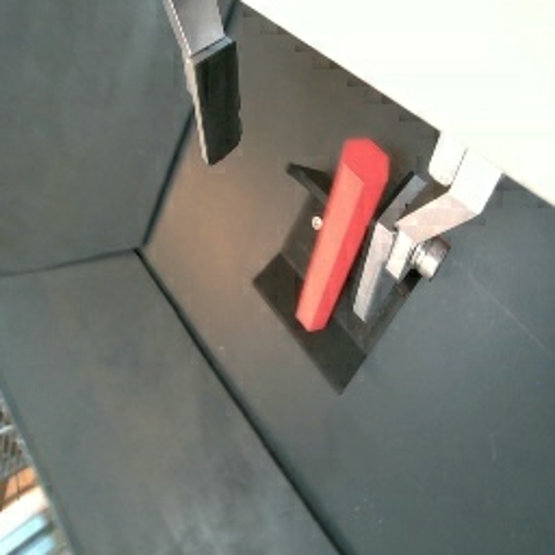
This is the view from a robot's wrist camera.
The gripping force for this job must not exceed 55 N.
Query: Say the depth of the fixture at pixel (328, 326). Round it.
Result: approximately 33 centimetres
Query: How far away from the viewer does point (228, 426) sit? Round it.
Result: approximately 40 centimetres
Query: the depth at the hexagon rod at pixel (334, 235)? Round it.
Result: approximately 24 centimetres
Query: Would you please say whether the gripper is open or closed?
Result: The gripper is open, with its fingers apart.
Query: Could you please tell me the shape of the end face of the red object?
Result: Hexagonal
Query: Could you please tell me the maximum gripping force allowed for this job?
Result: The maximum gripping force allowed is 55 N.
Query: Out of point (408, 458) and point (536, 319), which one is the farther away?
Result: point (408, 458)
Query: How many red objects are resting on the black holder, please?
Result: One red object
